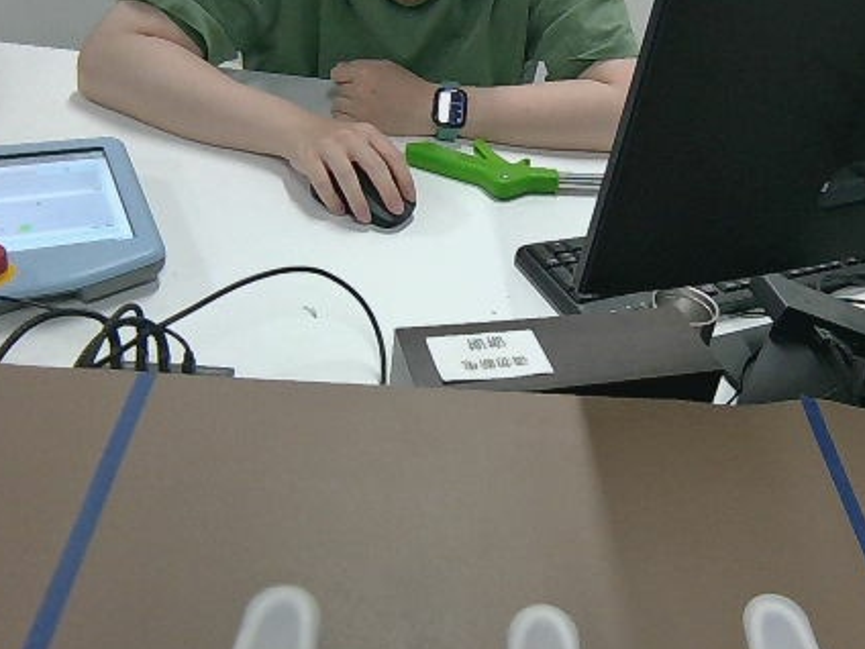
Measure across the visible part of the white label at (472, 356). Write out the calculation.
Real size: about 7.9 cm
Edges: (432, 360), (544, 351)
Size in the image = sqrt((544 - 432)^2 + (360 - 351)^2) = 112 px
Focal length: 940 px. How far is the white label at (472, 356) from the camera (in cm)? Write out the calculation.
Depth = focal length * real size / size in the image = 940 * 7.9 / 112 = 66.3 cm
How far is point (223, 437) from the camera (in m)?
0.498
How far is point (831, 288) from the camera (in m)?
0.923
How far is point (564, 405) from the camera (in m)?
0.568
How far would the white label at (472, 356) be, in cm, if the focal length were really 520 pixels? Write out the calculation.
Depth = focal length * real size / size in the image = 520 * 7.9 / 112 = 36.7 cm
